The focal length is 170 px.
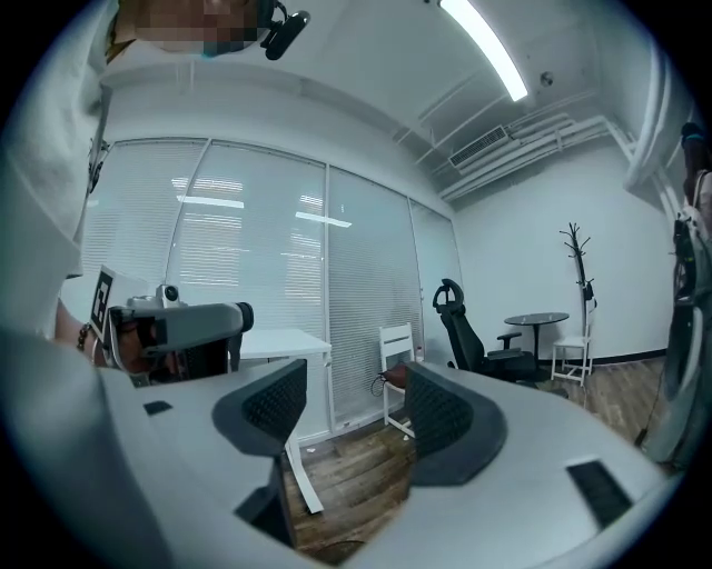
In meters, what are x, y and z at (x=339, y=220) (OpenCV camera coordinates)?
(-0.143, -0.487, 1.385)

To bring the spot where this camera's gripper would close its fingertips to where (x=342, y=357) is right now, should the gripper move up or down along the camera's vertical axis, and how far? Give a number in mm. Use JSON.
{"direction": "down", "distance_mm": 543}

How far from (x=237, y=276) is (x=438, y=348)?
209.2 cm

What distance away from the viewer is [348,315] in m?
1.273

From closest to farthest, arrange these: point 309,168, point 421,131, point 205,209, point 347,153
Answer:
point 205,209 → point 309,168 → point 347,153 → point 421,131

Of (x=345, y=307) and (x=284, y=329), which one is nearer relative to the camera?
(x=284, y=329)

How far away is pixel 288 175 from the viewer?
122.2 cm

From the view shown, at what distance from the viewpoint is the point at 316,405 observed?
1.019 m

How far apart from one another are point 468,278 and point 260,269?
8.890 ft

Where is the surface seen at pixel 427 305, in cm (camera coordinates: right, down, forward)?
(79.4, 30.6, 178.4)

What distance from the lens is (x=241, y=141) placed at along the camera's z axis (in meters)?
1.001

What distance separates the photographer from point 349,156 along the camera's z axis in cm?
159.0

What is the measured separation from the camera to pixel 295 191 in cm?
123.1

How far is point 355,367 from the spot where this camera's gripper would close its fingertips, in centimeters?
129.5

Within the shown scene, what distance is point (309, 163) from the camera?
134.4 centimetres

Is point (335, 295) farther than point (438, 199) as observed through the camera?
No

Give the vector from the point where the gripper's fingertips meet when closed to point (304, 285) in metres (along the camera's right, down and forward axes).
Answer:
(-0.361, -0.001, 1.043)

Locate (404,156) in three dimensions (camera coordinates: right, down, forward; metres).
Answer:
(0.719, -1.835, 2.164)

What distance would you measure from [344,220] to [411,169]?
1615mm

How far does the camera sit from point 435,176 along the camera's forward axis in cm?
254.5

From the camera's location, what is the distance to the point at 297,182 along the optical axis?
125.3 cm

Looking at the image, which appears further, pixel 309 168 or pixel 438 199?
pixel 438 199

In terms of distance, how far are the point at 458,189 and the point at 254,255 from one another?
9.461 feet

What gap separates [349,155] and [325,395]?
89.08 inches

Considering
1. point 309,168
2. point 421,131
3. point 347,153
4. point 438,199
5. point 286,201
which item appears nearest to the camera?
point 286,201

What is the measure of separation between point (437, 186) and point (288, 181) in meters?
2.471

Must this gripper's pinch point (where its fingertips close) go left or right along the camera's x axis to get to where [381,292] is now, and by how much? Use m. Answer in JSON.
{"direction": "right", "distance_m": 0.223}
